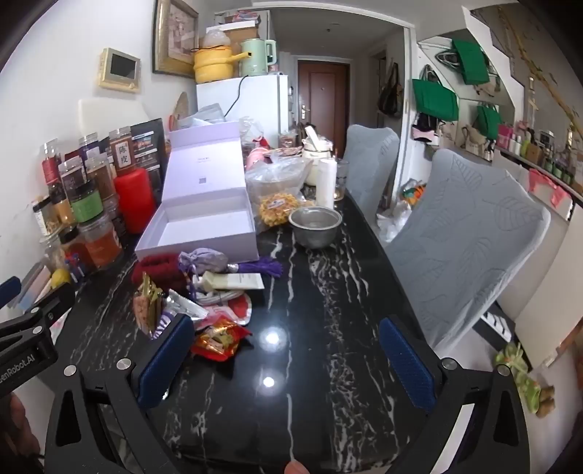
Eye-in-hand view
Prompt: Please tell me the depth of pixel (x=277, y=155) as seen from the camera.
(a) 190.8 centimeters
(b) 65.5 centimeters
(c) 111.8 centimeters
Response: b

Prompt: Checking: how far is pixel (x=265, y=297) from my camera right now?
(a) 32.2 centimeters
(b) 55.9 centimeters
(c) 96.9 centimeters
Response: a

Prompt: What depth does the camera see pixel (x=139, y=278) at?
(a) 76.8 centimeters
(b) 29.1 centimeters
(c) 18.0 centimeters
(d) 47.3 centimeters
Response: b

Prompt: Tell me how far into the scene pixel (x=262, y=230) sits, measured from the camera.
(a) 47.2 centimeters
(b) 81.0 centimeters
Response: a

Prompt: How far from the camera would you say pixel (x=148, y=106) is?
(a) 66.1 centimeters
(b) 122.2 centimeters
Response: a

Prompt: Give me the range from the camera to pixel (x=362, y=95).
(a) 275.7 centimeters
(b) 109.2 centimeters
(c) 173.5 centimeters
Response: a

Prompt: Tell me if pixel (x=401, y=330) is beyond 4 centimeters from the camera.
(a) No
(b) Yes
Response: b

